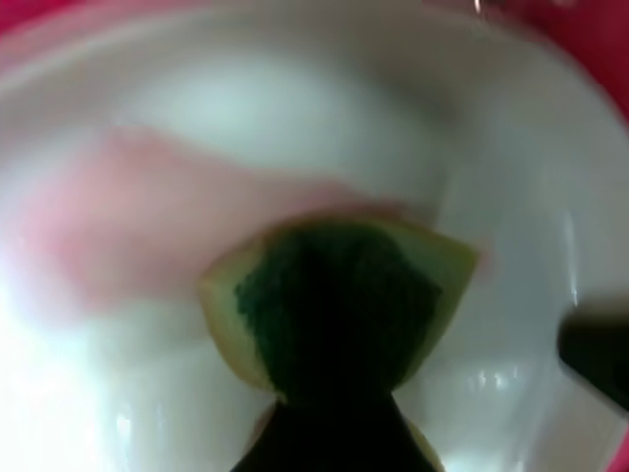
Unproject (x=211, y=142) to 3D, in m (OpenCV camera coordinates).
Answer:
(-0.018, -0.016, 0.075)

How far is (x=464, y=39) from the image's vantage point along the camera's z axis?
0.275ft

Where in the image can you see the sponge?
(340, 302)

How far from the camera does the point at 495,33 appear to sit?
8.6 centimetres

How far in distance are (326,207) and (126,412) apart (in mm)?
60

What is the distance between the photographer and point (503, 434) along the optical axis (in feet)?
0.42

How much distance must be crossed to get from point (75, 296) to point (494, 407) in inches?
4.51

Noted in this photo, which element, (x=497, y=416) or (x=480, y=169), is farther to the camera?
(x=497, y=416)

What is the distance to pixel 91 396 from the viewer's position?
0.09 meters

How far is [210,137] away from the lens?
75 mm

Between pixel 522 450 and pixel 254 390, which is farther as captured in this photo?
pixel 522 450

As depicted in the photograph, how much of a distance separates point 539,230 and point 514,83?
3.8 cm

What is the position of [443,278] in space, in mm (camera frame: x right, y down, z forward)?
(32, 10, 102)

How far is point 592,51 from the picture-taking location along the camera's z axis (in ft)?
0.31

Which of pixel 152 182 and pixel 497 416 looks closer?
pixel 152 182

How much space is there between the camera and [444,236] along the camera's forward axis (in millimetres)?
99

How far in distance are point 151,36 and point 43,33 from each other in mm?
15

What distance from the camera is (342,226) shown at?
0.288ft
